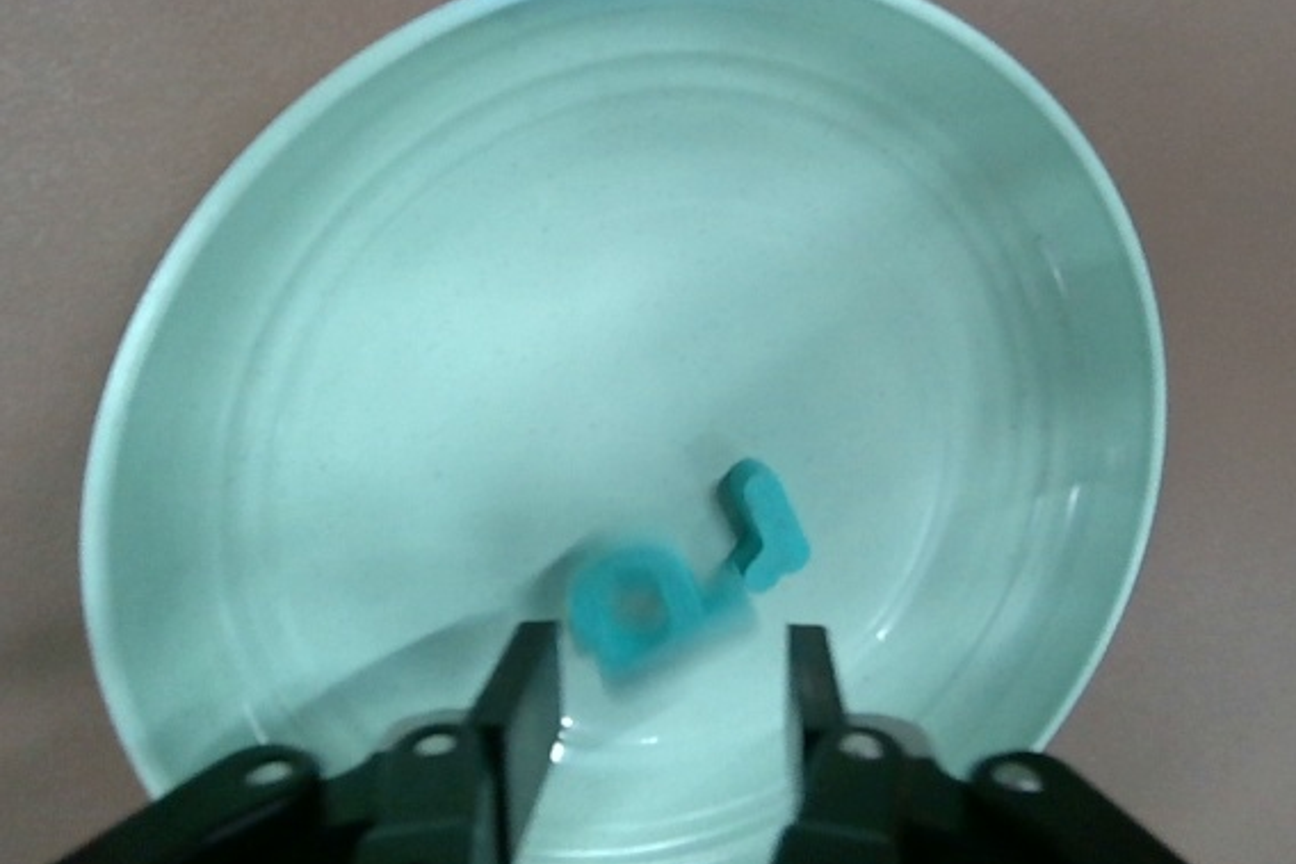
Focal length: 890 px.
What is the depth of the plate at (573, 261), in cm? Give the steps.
True size ≈ 19.4 cm
Edges: (96, 424), (1164, 424)
Size in pixels = 1164 - 96 = 1068 px
Distance from the camera = focal length * true size / size in pixels = 890 * 19.4 / 1068 = 16.2 cm
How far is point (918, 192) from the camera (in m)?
0.177
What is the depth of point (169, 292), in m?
0.123
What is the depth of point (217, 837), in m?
0.098
